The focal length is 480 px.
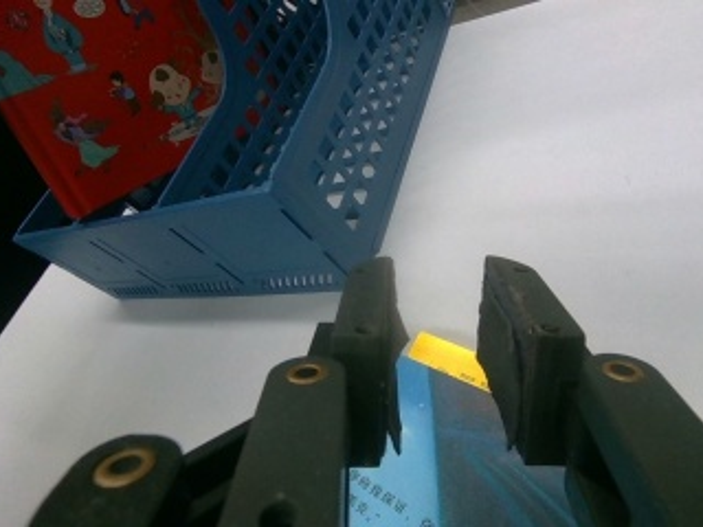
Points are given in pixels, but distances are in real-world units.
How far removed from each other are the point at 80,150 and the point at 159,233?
0.275ft

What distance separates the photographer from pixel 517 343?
77 mm

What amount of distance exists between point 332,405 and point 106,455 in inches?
1.08

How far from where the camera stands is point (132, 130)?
33.1cm

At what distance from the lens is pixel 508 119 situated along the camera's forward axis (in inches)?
11.48

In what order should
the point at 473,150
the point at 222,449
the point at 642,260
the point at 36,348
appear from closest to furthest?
1. the point at 222,449
2. the point at 642,260
3. the point at 473,150
4. the point at 36,348

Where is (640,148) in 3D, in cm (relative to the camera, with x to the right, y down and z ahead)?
(14.8, -5.9, 23.0)

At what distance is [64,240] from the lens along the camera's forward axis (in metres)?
0.329

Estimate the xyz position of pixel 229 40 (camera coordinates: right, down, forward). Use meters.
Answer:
(-0.076, -0.141, 0.309)

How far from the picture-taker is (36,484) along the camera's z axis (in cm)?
33.8

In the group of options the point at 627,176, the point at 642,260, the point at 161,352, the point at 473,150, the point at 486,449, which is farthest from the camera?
the point at 161,352

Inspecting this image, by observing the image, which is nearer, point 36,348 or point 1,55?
point 1,55

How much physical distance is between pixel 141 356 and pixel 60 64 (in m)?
0.195

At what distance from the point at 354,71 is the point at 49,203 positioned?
0.256 metres

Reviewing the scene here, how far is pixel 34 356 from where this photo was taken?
43.7 cm

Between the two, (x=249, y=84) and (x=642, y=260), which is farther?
(x=249, y=84)

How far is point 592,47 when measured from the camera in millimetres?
289

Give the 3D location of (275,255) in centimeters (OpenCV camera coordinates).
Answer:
(-4.1, -0.4, 26.9)

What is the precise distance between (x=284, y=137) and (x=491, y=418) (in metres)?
0.255

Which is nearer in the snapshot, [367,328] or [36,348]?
[367,328]

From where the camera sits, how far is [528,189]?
0.254 metres

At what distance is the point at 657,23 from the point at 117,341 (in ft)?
1.418

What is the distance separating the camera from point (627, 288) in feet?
0.645
